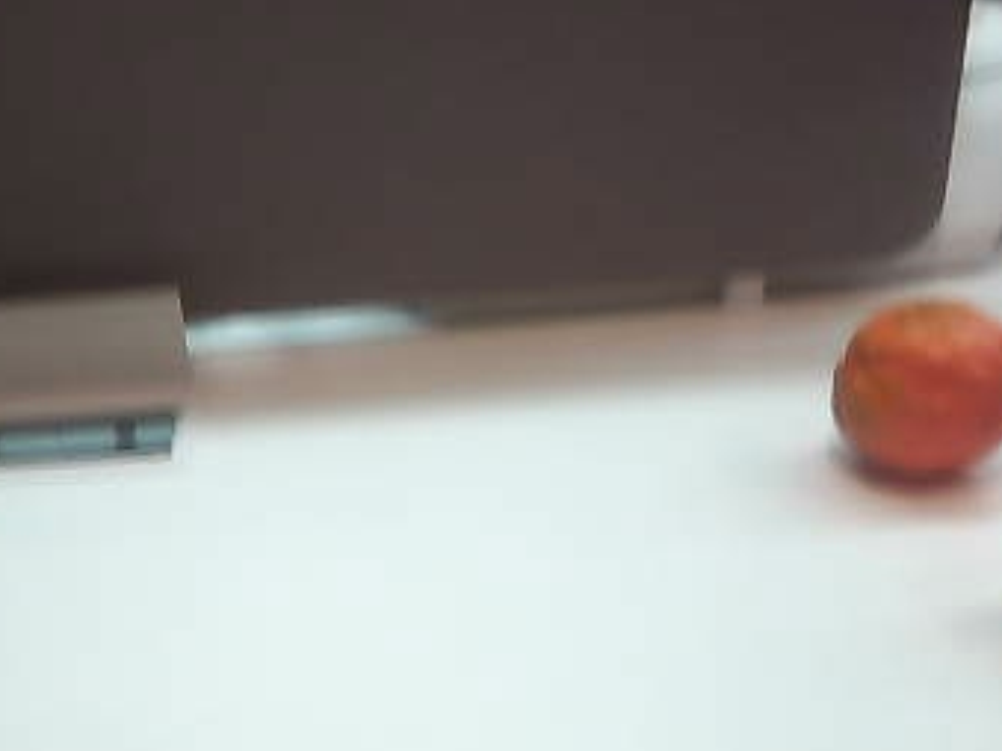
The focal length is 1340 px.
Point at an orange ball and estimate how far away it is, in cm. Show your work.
Position in the image: (929, 376)
Edge pixels: (929, 300), (929, 477)
Size in the image = 477 − 300 = 177 px
Physical size ≈ 7.4 cm
Depth = focal length × physical size ÷ size in the image = 1340 × 7.4 ÷ 177 = 56.0 cm
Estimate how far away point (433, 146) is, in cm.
71.9
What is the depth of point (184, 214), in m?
0.747
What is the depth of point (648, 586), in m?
0.543
